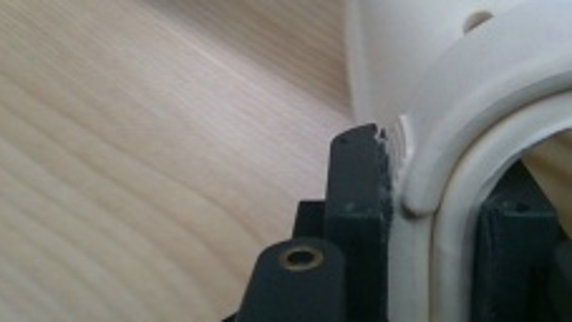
> Along the viewing direction, how far away is pixel (245, 54)? A rough figure will do.
24 cm
> Is pixel (175, 308) further away from the camera than pixel (424, 232)? Reply YES or NO.
YES
> What's the spatial distance between pixel (424, 232) and pixel (245, 54)? A rough figure will do.
17 cm
> Distance of pixel (429, 164) from the lens? A rough figure will do.
8 cm
> Which has more distance from the camera: pixel (298, 197) or pixel (228, 3)?
pixel (228, 3)
> Estimate depth: pixel (268, 74). A rough figure will do.
23 cm
